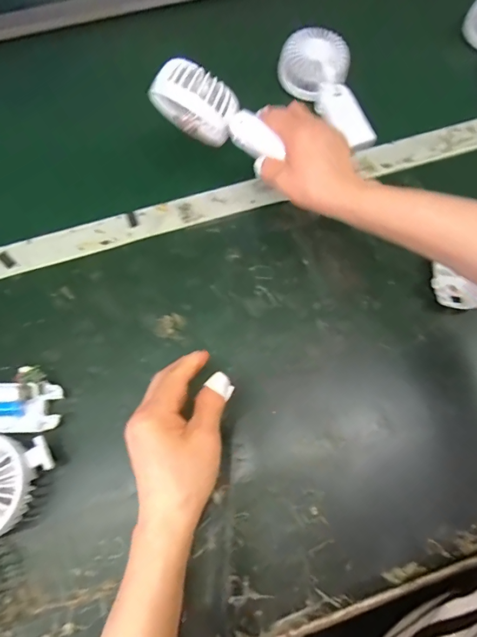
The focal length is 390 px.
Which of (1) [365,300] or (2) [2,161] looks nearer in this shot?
(1) [365,300]

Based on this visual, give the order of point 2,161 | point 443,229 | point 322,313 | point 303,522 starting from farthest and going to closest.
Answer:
point 2,161 > point 322,313 > point 303,522 > point 443,229

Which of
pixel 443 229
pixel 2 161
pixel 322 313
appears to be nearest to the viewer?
pixel 443 229

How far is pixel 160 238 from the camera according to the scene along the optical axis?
44.5cm

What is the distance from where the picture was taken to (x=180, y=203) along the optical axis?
46.3 centimetres

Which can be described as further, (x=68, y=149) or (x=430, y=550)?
(x=68, y=149)

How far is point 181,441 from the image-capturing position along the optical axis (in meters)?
0.26

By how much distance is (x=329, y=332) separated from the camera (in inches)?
16.11

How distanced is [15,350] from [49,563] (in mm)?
201

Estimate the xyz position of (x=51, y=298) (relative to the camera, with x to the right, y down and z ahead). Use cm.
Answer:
(-20.3, -2.2, 42.6)

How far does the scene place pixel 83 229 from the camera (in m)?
0.45

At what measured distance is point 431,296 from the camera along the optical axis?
0.42m

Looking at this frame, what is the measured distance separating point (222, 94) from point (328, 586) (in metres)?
0.46

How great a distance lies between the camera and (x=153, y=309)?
41.5cm

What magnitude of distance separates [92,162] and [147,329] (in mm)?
369

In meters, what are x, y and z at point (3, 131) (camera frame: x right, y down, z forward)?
(-0.353, -0.280, 0.592)

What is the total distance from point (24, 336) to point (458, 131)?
0.58 m

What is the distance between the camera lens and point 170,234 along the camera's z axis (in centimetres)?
44.7

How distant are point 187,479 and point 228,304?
204 mm

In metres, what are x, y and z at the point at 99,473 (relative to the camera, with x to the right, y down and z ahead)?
(-0.129, 0.144, 0.366)

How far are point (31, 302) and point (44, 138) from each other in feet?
1.08

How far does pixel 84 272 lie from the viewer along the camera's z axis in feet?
1.42
